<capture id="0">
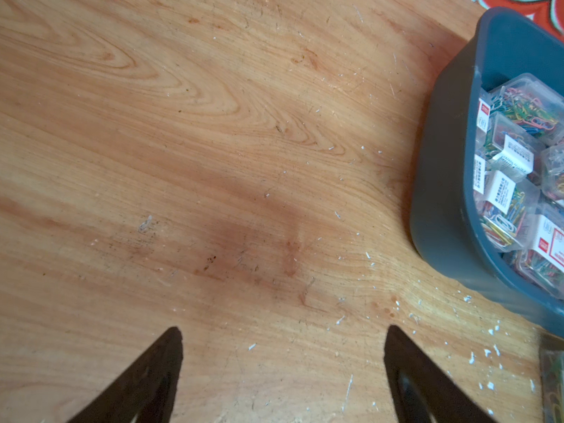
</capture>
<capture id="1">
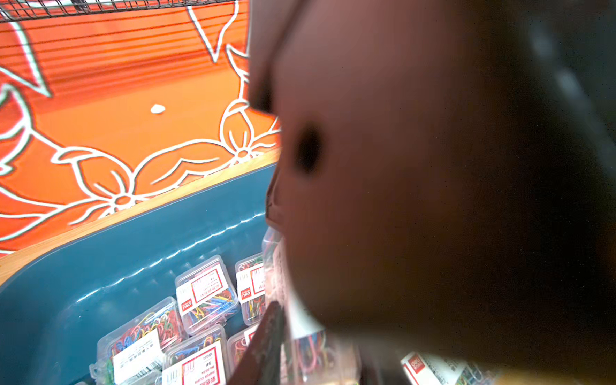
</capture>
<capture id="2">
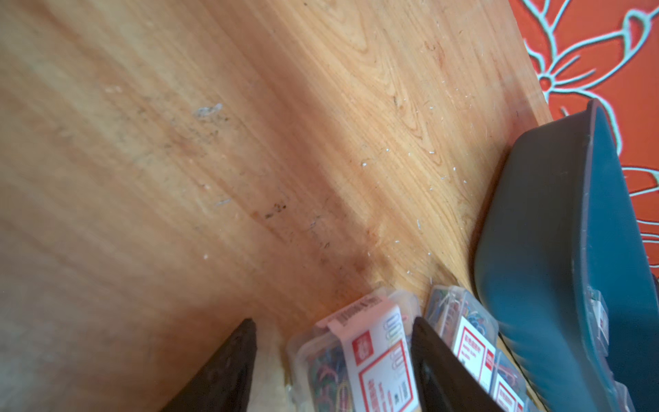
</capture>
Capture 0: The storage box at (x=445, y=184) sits 16.4 cm from the camera.
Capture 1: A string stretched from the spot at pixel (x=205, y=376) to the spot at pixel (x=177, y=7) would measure 45.2 cm.
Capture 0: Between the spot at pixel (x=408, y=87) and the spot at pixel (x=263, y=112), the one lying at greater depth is the spot at pixel (x=408, y=87).
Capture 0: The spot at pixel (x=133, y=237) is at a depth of 15.6 cm.
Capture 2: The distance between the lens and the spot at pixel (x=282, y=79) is 12.0 cm.
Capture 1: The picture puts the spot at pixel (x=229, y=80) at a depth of 44.4 cm.
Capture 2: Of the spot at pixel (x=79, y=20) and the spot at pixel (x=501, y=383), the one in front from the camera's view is the spot at pixel (x=79, y=20).
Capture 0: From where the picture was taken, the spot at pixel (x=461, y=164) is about 15.3 cm away.
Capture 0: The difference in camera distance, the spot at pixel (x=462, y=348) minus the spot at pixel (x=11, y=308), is 6.2 cm.
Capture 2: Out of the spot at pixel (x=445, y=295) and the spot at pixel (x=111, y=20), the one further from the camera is the spot at pixel (x=445, y=295).
